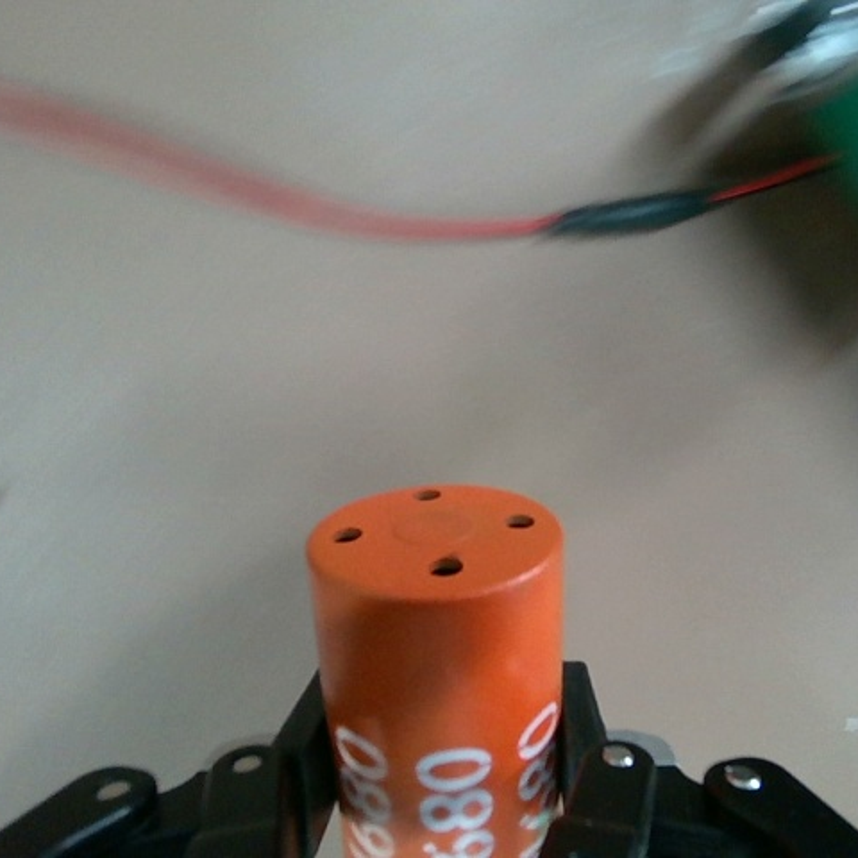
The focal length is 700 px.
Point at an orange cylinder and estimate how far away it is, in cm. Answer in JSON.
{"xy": [438, 581], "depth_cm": 10.2}
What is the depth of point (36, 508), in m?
0.234
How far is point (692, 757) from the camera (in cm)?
31.1
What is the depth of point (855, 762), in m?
0.328
